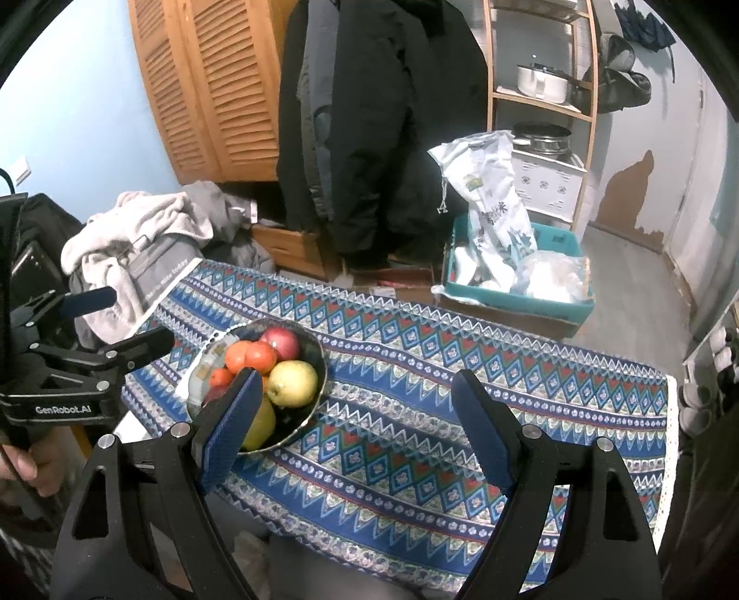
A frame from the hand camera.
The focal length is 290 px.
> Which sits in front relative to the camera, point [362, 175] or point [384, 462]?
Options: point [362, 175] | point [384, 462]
point [384, 462]
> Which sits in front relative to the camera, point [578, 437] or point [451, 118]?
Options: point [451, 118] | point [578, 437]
point [578, 437]
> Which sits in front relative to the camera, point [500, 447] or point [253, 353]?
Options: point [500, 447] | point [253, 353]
point [500, 447]
